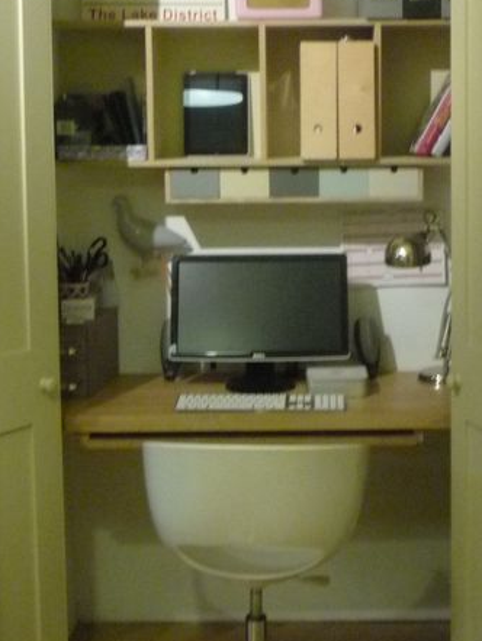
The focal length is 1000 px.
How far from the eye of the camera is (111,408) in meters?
2.66

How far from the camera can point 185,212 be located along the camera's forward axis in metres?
2.91

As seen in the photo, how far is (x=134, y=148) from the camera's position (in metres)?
2.67

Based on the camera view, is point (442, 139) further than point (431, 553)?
No

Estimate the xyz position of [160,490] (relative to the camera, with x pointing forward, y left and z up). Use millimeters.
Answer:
(2368, 181, -387)

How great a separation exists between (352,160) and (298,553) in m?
1.00

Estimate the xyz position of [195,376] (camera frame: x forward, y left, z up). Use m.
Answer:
(2.89, 0.13, -0.15)

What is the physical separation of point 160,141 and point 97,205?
0.93 feet

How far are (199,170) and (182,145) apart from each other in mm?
208

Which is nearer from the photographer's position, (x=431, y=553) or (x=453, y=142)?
(x=453, y=142)

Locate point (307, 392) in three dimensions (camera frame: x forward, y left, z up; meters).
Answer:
(2.69, -0.18, -0.19)

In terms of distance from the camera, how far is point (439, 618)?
3.04 meters

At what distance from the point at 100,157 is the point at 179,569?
1.27m

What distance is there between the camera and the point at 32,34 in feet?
7.90

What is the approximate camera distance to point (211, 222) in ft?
9.56

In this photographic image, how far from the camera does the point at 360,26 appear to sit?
8.48 feet

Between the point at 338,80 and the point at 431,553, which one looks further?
the point at 431,553

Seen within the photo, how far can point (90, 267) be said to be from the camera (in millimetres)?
2852

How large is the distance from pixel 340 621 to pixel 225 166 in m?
1.41

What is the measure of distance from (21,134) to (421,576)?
1.73 metres

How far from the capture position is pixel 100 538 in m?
3.13
